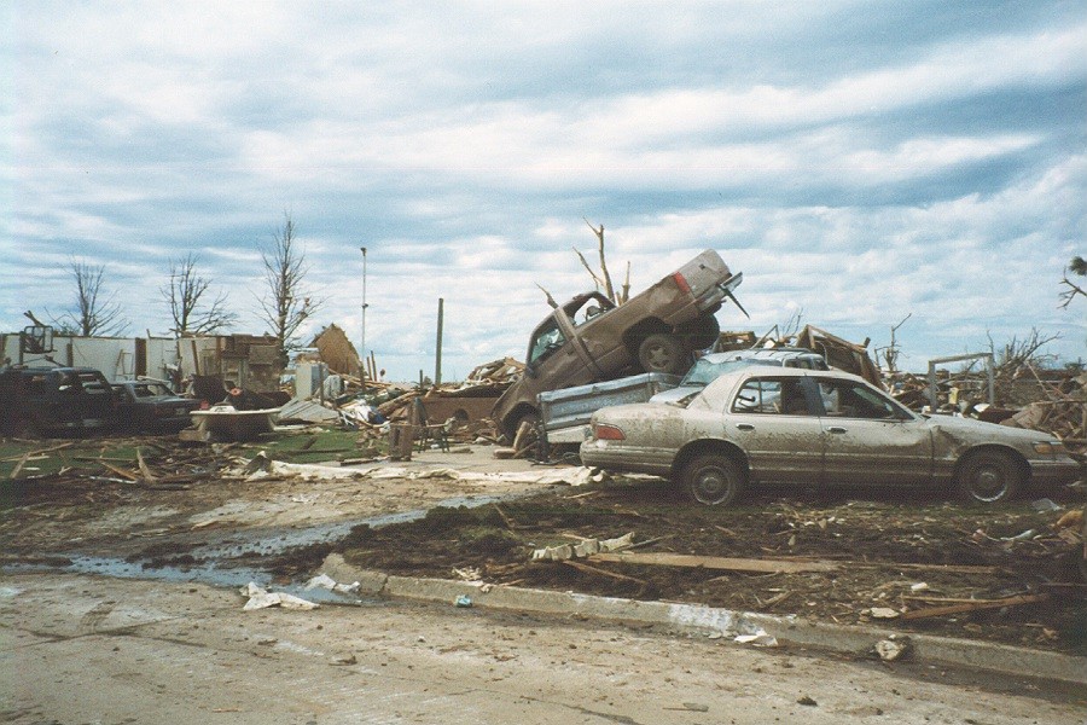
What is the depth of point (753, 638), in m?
5.75
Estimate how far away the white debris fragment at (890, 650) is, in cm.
543.4
